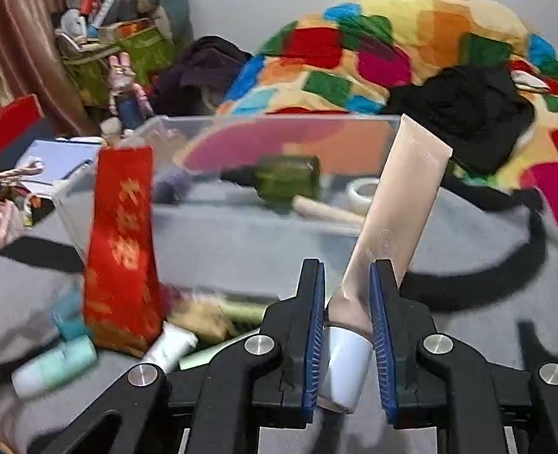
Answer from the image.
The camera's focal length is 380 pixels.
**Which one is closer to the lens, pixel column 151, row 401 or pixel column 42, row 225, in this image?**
Pixel column 151, row 401

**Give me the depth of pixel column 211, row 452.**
2.0 inches

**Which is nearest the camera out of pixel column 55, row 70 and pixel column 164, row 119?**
Pixel column 164, row 119

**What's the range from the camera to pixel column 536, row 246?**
9.4 inches

